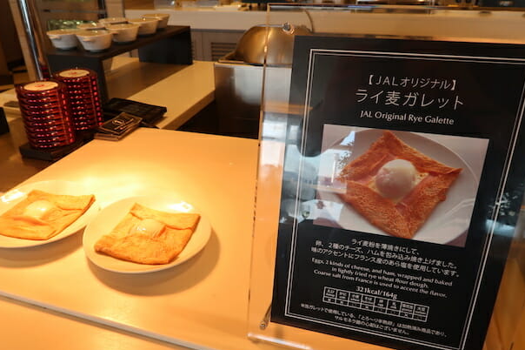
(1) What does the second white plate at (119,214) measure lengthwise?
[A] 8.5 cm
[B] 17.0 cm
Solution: [B]
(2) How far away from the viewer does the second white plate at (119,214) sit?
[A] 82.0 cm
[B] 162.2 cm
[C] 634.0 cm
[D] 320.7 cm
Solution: [A]
